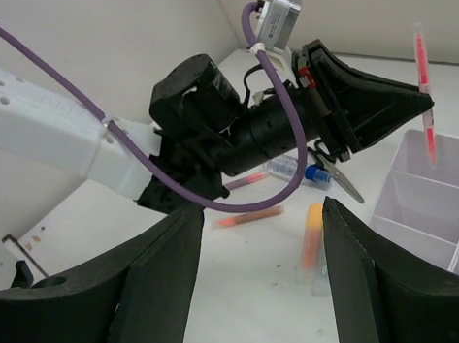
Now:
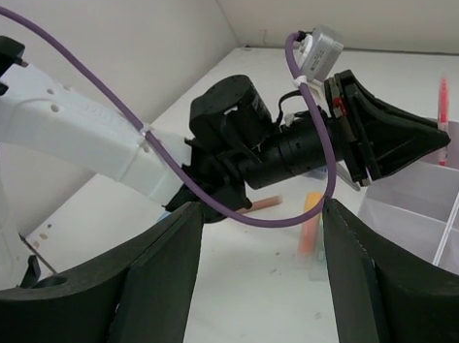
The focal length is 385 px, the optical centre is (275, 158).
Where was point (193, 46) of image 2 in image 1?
[194, 46]
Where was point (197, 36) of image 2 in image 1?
[198, 36]
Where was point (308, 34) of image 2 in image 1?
moved
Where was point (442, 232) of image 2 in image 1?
[452, 253]
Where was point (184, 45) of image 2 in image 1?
[185, 45]
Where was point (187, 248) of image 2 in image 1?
on the gripper
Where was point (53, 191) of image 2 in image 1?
[48, 192]
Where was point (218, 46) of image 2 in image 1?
[219, 48]
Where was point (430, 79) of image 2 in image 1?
[435, 90]
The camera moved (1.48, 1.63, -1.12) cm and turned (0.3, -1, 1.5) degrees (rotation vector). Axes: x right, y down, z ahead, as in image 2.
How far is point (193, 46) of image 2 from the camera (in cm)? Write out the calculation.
In image 1: (194, 46)
Lens distortion: small
Corrected for the turn = (194, 46) rotated by (-0.3, 1, -1.5) degrees = (198, 51)
Parallax in x = 198 - 193 = 5 px, too small to triangulate
Estimated depth ≈ 102.1 cm
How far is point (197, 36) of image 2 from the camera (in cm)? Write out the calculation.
In image 1: (198, 36)
Lens distortion: small
Corrected for the turn = (198, 36) rotated by (-0.3, 1, -1.5) degrees = (202, 41)
Parallax in x = 202 - 197 = 5 px, too small to triangulate
Estimated depth ≈ 102.4 cm
